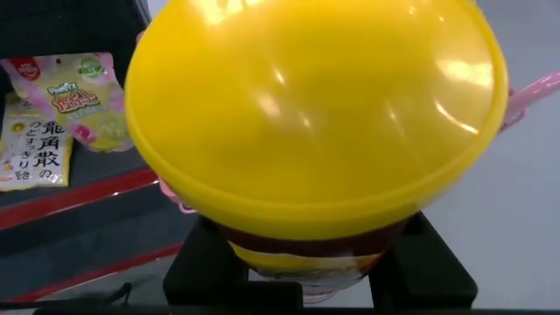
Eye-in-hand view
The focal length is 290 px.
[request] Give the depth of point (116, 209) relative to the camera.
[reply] ~0.942 metres
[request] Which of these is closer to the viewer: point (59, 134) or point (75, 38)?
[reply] point (75, 38)
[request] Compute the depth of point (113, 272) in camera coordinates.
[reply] ~0.947 metres
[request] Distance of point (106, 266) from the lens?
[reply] ~0.886 metres
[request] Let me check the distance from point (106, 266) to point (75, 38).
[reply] ~0.716 metres
